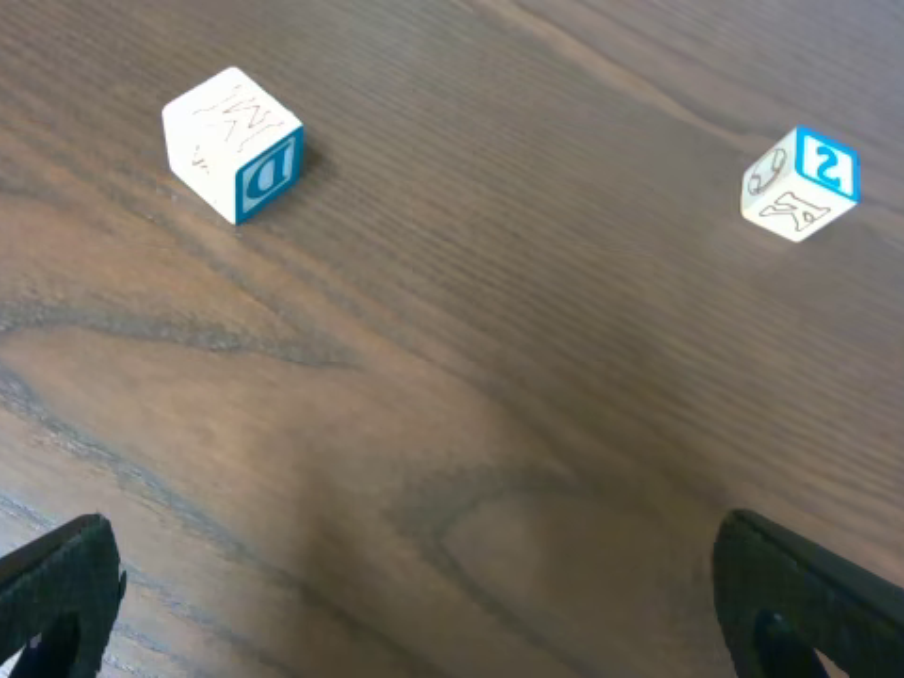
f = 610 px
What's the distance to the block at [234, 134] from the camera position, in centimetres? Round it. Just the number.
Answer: 18
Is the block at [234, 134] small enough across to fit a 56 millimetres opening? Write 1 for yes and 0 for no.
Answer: 1
